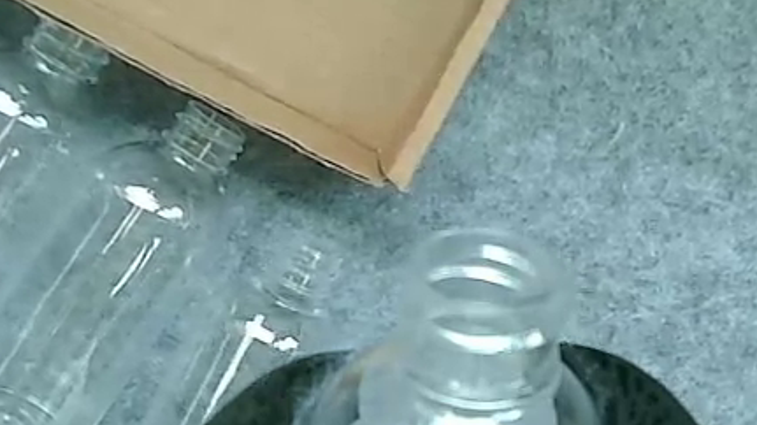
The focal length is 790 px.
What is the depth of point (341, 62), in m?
0.233
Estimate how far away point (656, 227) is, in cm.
24.6
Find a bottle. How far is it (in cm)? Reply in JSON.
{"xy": [57, 352], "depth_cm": 24.5}
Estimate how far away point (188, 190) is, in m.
0.222
